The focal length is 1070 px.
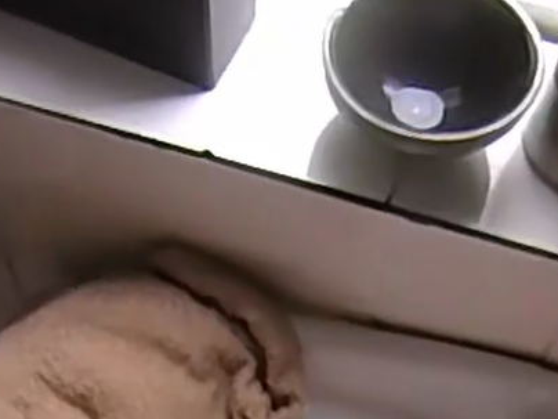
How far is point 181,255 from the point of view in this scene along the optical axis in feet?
1.798

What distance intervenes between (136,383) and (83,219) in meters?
0.684

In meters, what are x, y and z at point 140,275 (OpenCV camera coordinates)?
(-0.072, 0.034, 0.549)

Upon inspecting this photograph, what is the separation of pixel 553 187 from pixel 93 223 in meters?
0.774

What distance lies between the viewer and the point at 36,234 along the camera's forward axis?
3.890ft

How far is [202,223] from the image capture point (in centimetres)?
117.4

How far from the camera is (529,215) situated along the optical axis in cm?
48.5

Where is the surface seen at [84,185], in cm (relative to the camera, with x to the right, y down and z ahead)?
(-21.6, -2.6, 118.0)

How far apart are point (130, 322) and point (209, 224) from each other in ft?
2.120

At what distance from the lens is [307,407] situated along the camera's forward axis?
57.0 cm

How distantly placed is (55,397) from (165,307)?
0.070 metres

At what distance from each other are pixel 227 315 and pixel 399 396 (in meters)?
0.103

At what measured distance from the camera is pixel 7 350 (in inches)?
20.92

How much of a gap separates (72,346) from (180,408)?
0.202 ft

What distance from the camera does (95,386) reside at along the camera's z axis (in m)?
0.522

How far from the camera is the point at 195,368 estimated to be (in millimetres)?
531

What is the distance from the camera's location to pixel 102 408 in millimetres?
520

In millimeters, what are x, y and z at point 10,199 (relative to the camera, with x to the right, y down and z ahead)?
(-301, -11, 1180)
